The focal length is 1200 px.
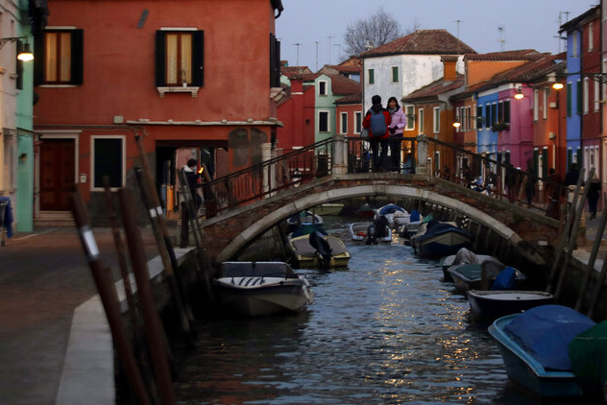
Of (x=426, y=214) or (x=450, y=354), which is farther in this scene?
(x=426, y=214)

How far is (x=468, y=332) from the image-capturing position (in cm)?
1732

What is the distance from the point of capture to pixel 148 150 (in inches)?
1066

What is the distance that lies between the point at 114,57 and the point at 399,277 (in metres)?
8.15

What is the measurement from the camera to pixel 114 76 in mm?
27245

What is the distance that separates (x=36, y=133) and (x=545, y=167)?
22685 millimetres

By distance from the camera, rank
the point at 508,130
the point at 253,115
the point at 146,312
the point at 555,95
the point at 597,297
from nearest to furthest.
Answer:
the point at 146,312 → the point at 597,297 → the point at 253,115 → the point at 555,95 → the point at 508,130

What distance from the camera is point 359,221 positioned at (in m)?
51.0

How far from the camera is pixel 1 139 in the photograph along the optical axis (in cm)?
2140

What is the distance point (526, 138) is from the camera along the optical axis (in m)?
47.1

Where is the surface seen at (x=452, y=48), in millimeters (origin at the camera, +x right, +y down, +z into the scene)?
(8337, -8606, 66336)

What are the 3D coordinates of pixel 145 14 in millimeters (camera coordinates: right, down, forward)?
(-3576, -4252, 27141)

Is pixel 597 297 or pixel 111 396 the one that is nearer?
pixel 111 396

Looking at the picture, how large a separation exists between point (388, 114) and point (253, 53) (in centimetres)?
547

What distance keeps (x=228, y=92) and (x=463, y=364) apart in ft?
44.6

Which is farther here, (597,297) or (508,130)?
(508,130)

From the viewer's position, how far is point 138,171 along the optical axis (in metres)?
15.6

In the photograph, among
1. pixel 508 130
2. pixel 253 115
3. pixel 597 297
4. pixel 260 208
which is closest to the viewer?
pixel 597 297

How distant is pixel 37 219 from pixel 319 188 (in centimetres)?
722

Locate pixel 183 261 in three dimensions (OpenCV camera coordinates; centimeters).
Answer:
(-182, 90, 1839)

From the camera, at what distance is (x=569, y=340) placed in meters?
12.3

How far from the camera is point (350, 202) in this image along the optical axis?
54444mm

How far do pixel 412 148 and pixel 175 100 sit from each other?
6026 millimetres
